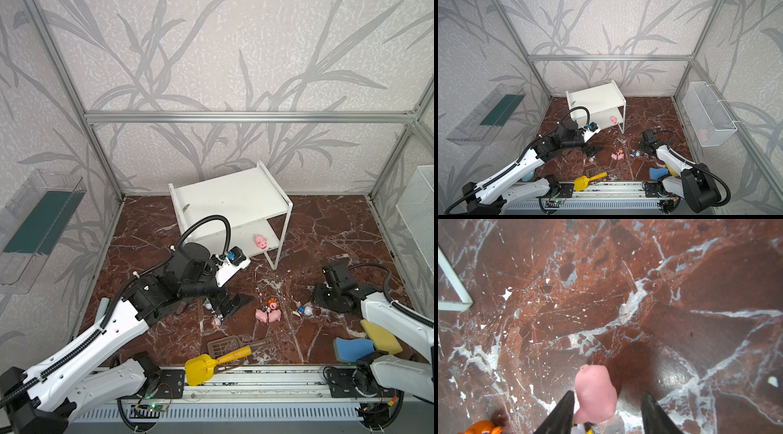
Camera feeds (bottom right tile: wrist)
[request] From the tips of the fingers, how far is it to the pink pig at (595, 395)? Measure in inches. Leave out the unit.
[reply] 0.3
